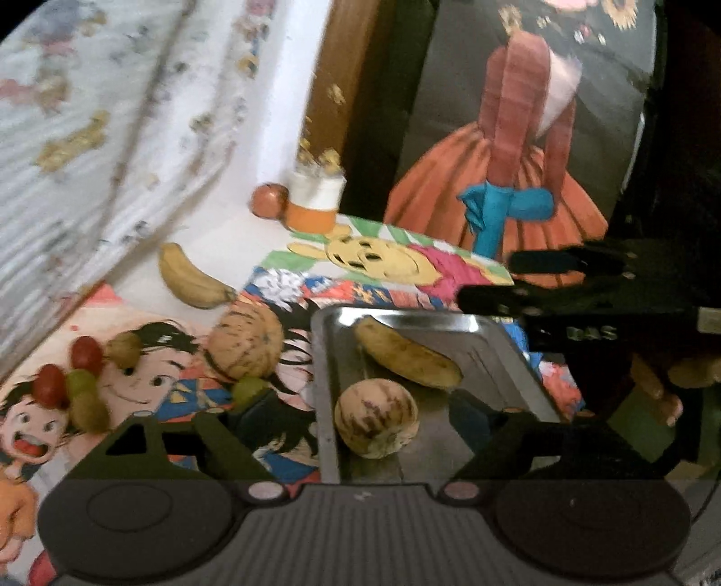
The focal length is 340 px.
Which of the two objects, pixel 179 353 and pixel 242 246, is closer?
pixel 179 353

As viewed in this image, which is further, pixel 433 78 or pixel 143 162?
pixel 433 78

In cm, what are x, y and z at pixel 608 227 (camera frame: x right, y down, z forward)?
(67.0, -23.2, 71.4)

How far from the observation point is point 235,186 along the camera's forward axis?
47.7cm

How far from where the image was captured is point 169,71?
8.62 inches

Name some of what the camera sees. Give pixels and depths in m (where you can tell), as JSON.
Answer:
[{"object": "red fruit", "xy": [269, 202], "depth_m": 0.506}, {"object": "orange-banded jar", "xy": [316, 203], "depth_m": 0.471}, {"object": "green grape", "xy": [250, 390]}, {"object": "spotted banana", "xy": [406, 356], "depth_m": 0.255}, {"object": "striped melon", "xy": [376, 419], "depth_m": 0.176}, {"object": "steel tray", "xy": [327, 361], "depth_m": 0.259}]

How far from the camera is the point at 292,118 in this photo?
1.662 feet

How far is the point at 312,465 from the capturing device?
186 millimetres

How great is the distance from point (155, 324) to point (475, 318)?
319 mm

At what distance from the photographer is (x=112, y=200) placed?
213 millimetres

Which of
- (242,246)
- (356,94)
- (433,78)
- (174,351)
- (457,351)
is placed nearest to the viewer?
(174,351)

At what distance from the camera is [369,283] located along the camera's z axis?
384 mm

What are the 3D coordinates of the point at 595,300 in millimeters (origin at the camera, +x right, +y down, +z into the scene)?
(93, -5, 110)

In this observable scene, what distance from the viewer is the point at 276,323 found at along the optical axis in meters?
0.231

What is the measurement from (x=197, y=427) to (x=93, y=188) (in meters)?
0.222

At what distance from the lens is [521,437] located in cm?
8.0

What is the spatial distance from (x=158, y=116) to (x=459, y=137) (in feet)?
2.102

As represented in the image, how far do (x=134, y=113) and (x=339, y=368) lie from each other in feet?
0.908
